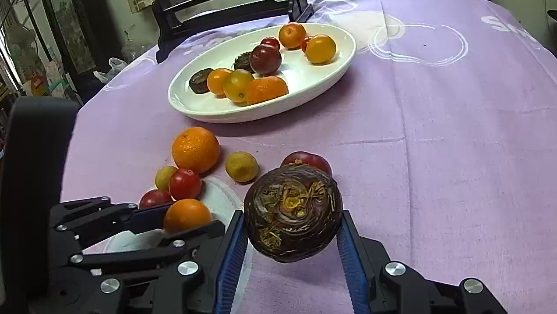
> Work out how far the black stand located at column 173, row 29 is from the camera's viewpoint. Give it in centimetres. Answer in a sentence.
From where the picture was taken, the black stand located at column 173, row 29 is about 59.2 centimetres away.
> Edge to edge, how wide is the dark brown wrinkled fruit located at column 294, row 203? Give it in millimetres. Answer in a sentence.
A grasp on the dark brown wrinkled fruit located at column 294, row 203 requires a jaw opening of about 41 millimetres.
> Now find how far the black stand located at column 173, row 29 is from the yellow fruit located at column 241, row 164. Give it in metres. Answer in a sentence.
The Euclidean distance from the yellow fruit located at column 241, row 164 to the black stand located at column 173, row 29 measures 0.556 metres.
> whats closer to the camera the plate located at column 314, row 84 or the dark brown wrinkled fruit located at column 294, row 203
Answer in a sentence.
Between the dark brown wrinkled fruit located at column 294, row 203 and the plate located at column 314, row 84, the nearer to the camera turns out to be the dark brown wrinkled fruit.
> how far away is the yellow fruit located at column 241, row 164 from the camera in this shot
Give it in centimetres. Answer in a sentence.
The yellow fruit located at column 241, row 164 sits 21.8 centimetres from the camera.
